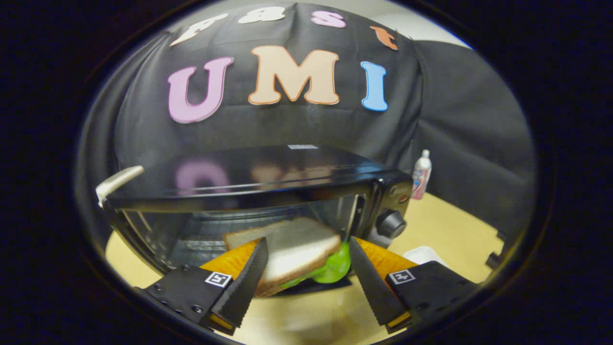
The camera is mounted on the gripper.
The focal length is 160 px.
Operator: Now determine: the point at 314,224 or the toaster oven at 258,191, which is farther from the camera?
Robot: point at 314,224
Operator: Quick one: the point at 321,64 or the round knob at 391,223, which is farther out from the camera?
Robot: point at 321,64
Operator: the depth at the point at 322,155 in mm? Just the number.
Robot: 199
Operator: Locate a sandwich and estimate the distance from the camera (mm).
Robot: 292,251, 136 millimeters
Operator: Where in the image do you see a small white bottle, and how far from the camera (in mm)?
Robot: 421,175, 417 millimeters
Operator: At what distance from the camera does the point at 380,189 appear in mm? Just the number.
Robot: 119
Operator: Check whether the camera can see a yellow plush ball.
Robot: No.
